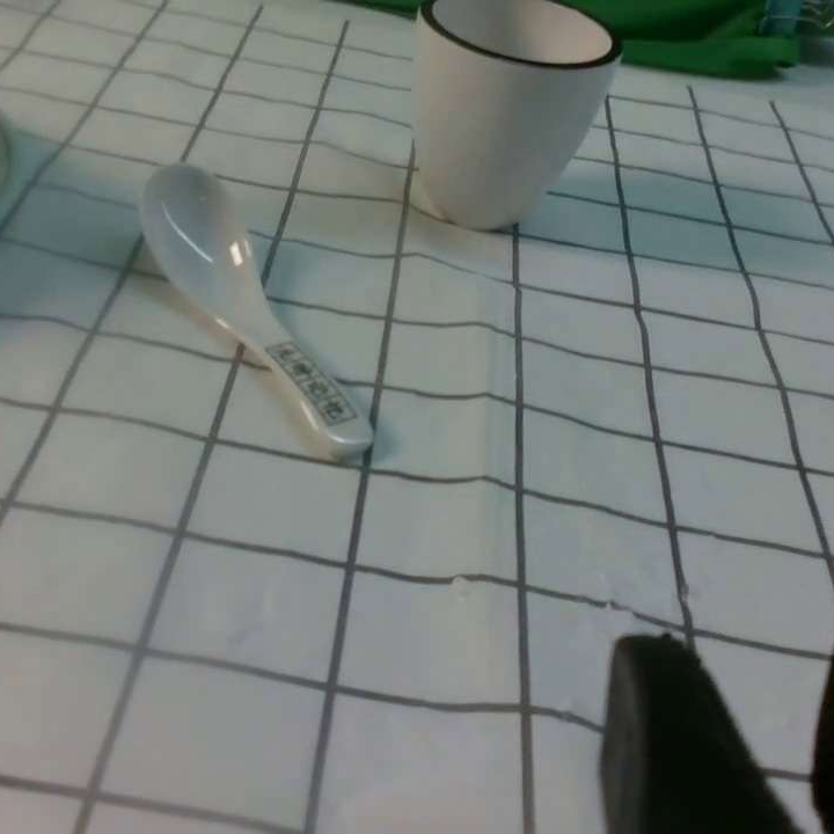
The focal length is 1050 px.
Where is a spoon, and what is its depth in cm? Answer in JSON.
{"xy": [194, 229], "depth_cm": 37.1}
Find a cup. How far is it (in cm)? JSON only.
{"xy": [512, 88], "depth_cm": 37.6}
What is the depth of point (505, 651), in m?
0.276
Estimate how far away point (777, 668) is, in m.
0.286
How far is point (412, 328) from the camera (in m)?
0.376
